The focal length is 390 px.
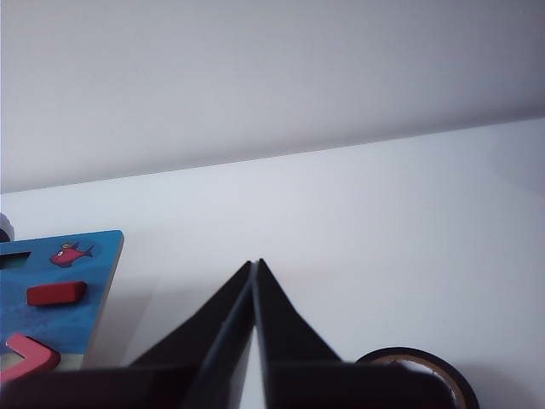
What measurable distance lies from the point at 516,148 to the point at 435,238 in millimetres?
207

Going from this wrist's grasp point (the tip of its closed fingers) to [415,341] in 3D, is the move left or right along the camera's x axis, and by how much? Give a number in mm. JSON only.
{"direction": "right", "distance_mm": 93}

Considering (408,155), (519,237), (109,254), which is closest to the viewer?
(109,254)

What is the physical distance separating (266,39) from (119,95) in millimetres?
218

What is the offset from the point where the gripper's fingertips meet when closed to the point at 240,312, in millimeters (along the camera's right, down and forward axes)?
(-2, 6, -28)

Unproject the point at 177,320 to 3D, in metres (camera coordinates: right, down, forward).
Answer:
(-0.074, 0.086, 0.286)

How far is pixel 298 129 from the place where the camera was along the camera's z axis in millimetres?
572

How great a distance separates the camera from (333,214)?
0.384 meters

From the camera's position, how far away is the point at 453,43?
0.515 m

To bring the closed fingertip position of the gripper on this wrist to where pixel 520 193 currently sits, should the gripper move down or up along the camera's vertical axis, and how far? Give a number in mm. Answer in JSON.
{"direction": "up", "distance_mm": 34}

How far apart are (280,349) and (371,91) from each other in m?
0.516

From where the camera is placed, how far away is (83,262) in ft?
0.886

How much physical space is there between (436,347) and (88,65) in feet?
1.727

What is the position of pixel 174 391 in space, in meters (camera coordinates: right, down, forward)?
(-0.018, 0.032, 0.066)

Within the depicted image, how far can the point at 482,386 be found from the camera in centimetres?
20.5

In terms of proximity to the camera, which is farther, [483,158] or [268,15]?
[268,15]

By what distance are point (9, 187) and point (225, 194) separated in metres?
0.381

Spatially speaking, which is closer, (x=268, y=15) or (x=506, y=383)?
(x=506, y=383)

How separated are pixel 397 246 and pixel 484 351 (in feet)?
0.370

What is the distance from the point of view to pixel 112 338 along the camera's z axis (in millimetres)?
280

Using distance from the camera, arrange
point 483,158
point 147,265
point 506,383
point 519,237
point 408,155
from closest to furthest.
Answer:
point 506,383 → point 519,237 → point 147,265 → point 483,158 → point 408,155

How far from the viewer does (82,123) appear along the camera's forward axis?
56.0 centimetres

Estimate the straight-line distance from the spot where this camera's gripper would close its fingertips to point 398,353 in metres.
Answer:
0.118

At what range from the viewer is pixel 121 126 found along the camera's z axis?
56.4 cm

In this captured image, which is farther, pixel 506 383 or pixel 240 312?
pixel 506 383

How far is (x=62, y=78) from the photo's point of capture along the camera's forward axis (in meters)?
0.528

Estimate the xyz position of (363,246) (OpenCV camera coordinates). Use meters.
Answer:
(0.073, 0.036, 0.331)
